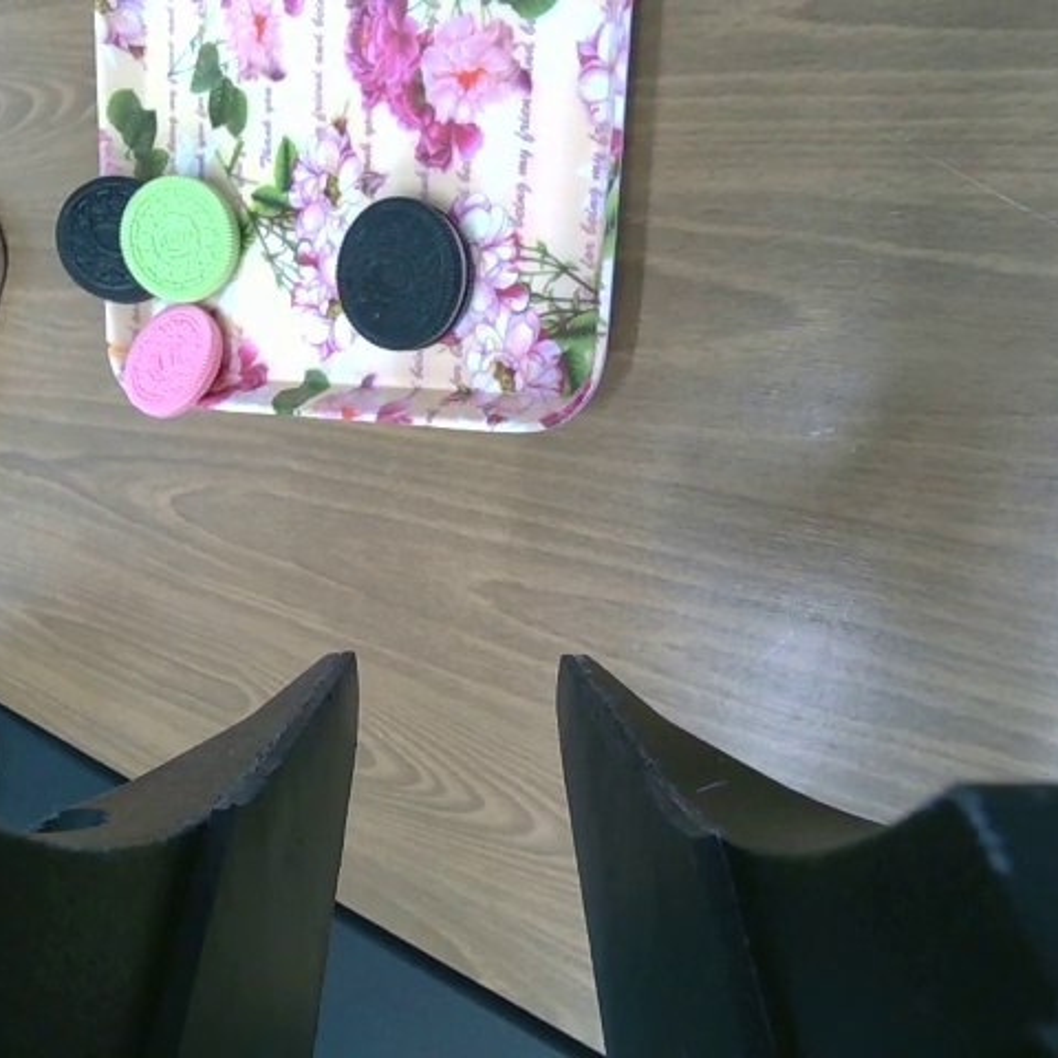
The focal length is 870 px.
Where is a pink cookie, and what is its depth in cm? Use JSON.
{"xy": [177, 351], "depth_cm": 32.1}
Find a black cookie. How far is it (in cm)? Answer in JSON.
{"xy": [402, 258], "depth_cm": 26.3}
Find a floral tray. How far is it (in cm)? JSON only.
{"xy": [481, 109], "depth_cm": 25.5}
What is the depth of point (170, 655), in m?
0.38
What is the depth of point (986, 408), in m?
0.20
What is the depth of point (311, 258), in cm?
29.7
